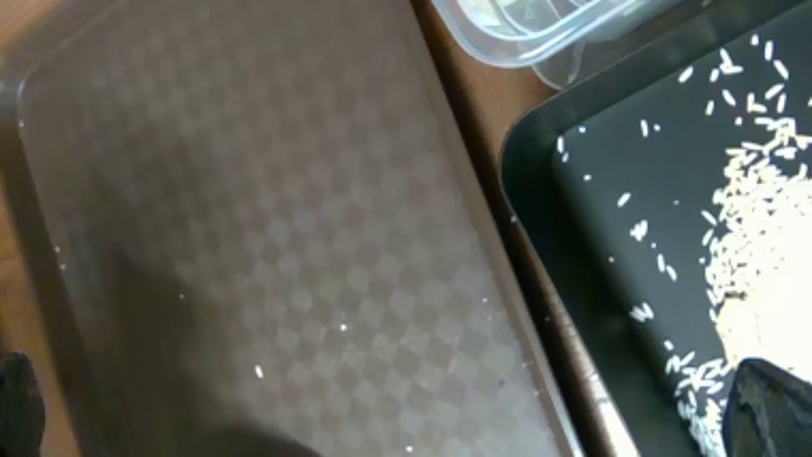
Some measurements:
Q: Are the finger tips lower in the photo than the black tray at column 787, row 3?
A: yes
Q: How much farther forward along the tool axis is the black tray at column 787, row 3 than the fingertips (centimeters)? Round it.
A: 17
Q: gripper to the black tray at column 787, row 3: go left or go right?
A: right
